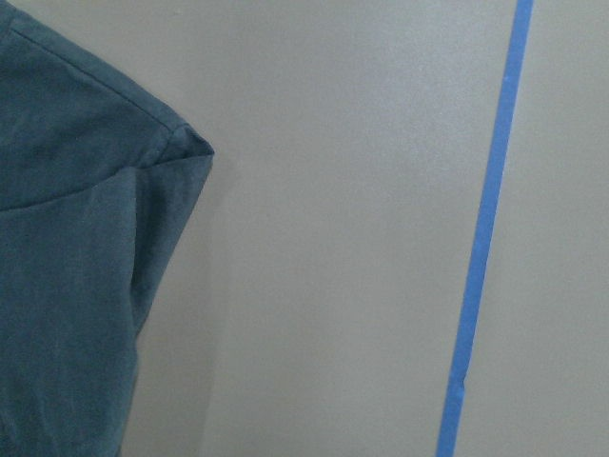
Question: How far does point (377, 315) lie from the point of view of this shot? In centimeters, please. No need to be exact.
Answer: Roughly 26cm from the viewpoint.

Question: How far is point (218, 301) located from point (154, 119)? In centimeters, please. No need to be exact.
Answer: Just about 12cm.

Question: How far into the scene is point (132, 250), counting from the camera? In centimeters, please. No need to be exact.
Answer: Depth: 26cm.

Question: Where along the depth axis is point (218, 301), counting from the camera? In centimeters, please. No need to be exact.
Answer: I'd estimate 26cm.

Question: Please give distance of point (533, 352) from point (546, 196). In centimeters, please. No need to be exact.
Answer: Estimated: 9cm.

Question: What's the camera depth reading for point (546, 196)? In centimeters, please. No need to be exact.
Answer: Depth: 27cm.

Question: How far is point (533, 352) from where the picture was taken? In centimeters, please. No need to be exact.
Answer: Around 26cm.

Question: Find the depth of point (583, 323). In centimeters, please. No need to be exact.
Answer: That's 26cm.

